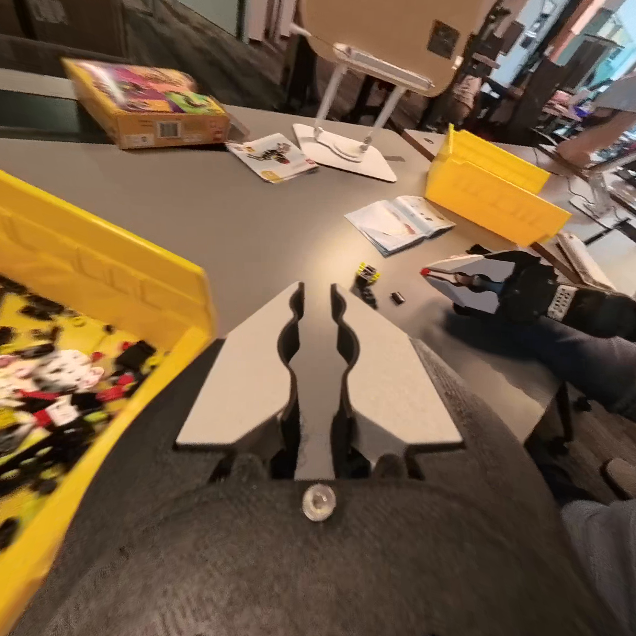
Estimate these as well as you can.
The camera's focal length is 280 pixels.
What's the length of the vector from the spot at pixel <419, 101> to the spot at pixel <31, 122>, in inches? 186.2 inches.
Roughly how far is the spot at pixel <20, 334> from the spot at pixel <176, 317> in the actual scene, in inches? 4.6 inches.
distance camera the spot at pixel <419, 101>
Answer in inches. 147.8 inches.
7 inches — is the spot at pixel <31, 122> closer than that to the camera? No.
Which is at less depth: the spot at pixel <176, 317> or the spot at pixel <78, 480>? The spot at pixel <78, 480>.
